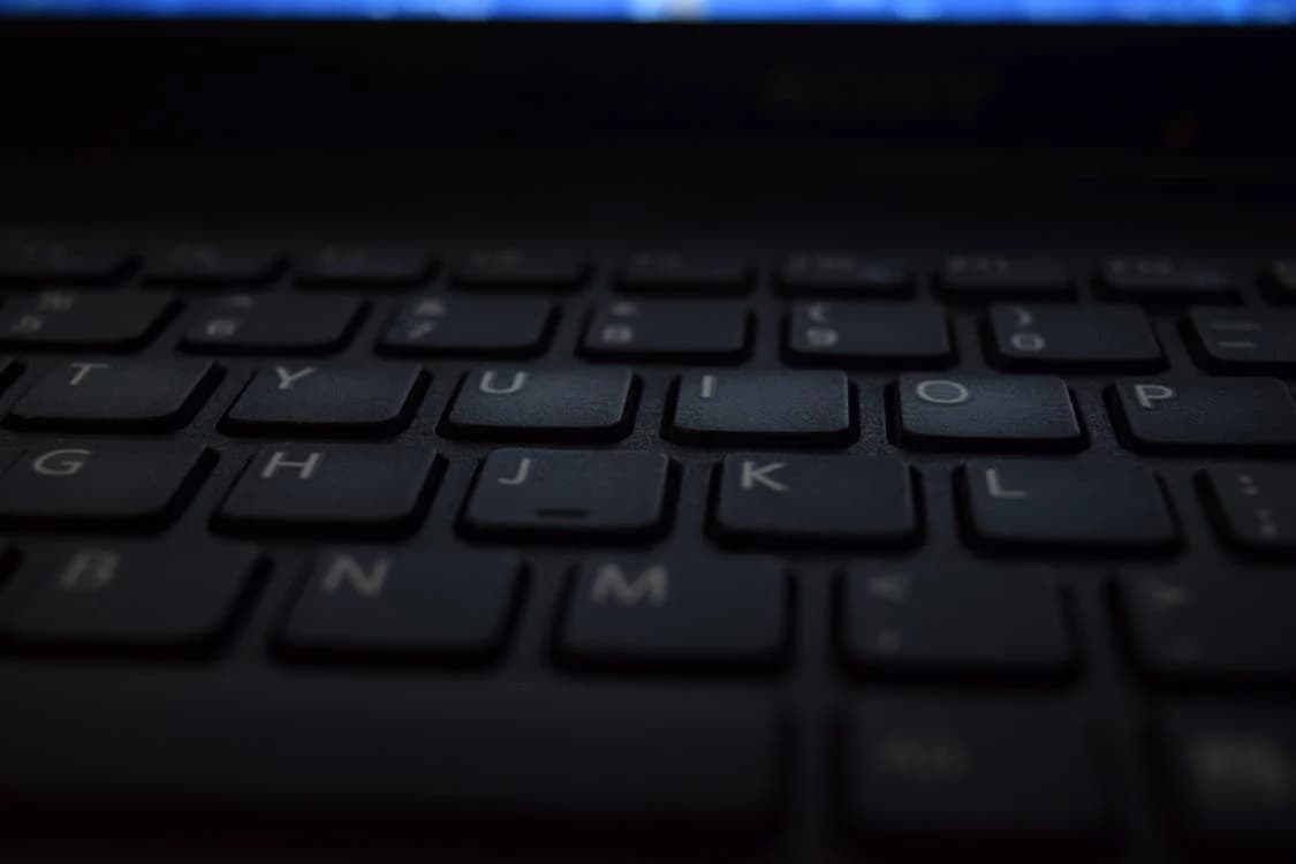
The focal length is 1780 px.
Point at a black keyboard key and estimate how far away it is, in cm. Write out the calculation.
Pixel: (974, 772)
Edges: (847, 762), (1100, 782)
Apparent size = sqrt((1100 - 847)^2 + (782 - 762)^2) = 254 px
Real size ≈ 1.5 cm
Depth = focal length * real size / apparent size = 1780 * 1.5 / 254 = 10.5 cm
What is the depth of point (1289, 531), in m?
0.121
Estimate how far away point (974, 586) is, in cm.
11.7
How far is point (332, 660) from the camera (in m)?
0.115
